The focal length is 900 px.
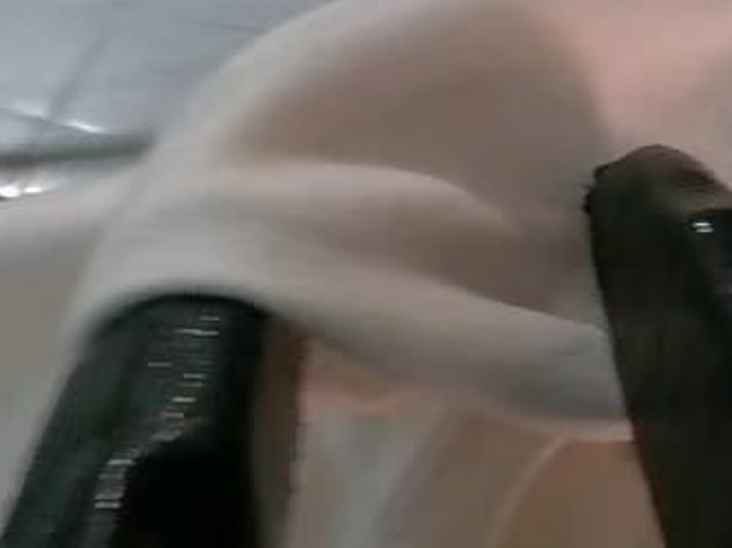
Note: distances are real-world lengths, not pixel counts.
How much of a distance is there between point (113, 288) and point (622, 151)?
0.205 ft

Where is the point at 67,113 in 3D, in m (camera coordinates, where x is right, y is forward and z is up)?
(-0.100, 0.300, 0.054)

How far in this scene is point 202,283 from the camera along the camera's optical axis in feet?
0.229

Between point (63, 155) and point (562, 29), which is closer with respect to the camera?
point (562, 29)

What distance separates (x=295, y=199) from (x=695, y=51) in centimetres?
6.0

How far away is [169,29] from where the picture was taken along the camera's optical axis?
34.1cm

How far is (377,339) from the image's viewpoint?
7.9 centimetres

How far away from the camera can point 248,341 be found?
0.217 feet

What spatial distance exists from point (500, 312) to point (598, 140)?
31 millimetres

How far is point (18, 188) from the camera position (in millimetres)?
272

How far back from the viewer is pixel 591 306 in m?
0.093

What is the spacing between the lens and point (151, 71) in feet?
1.057

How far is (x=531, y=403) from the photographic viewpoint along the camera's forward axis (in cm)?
8.4

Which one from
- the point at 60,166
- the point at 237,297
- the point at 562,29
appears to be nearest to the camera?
the point at 237,297

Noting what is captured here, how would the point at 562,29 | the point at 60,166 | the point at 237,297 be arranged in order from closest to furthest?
the point at 237,297 < the point at 562,29 < the point at 60,166

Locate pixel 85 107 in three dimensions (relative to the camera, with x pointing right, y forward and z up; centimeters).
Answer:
(-9.5, 30.3, 5.7)

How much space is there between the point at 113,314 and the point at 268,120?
3.0 cm

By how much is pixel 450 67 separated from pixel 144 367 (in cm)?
5.2

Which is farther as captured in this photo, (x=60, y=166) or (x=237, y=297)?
(x=60, y=166)

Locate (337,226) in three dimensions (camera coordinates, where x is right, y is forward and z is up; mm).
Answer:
(-3, 81, 4)

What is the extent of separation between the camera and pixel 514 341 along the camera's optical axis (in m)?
0.082

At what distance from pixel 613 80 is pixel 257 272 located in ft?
0.186
